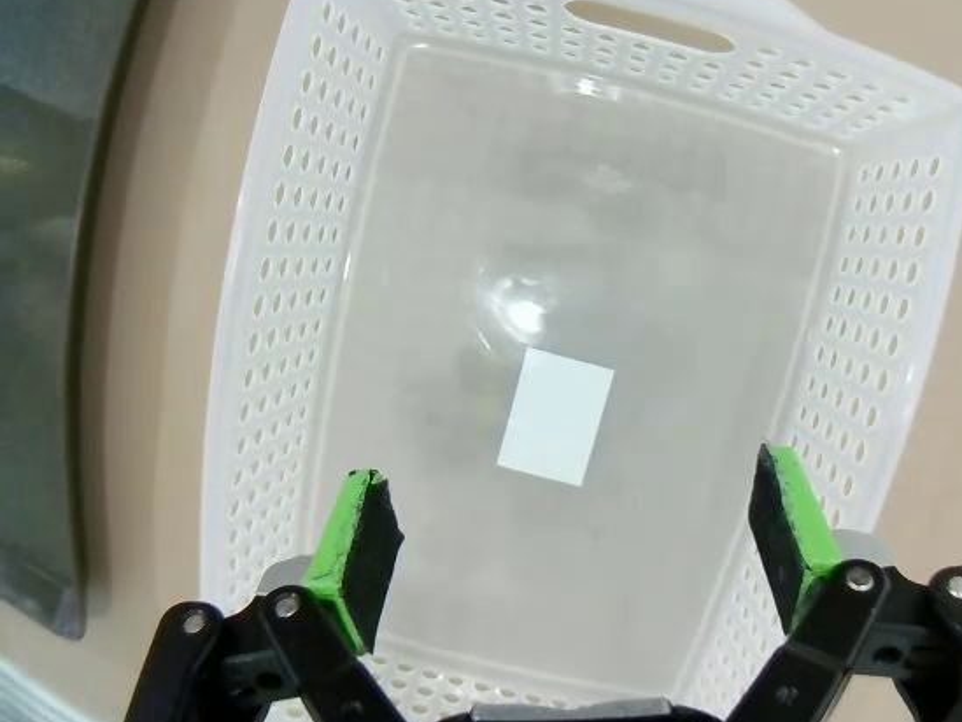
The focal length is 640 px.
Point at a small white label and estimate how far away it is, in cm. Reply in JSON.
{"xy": [563, 391], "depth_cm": 25.3}
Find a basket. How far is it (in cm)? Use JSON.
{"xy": [589, 226], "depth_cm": 24.4}
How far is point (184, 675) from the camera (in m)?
0.070
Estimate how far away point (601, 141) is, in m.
0.240
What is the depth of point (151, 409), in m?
0.258
